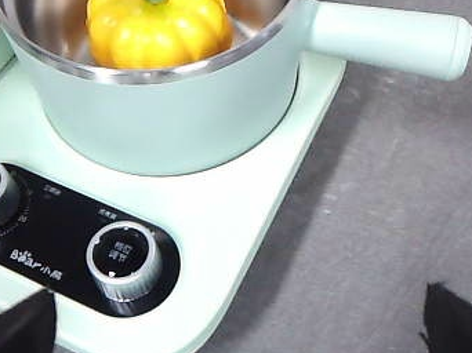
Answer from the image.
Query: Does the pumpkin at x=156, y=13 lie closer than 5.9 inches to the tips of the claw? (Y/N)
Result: N
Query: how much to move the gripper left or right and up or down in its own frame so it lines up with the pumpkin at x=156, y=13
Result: left by 1.7 inches; up by 1.0 inches
